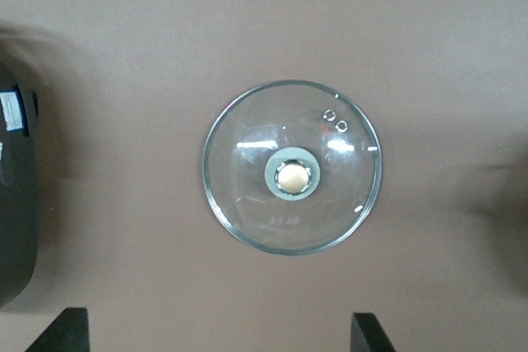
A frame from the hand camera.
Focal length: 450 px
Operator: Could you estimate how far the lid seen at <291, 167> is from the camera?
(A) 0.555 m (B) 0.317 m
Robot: A
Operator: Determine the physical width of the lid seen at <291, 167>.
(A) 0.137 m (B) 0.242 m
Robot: B
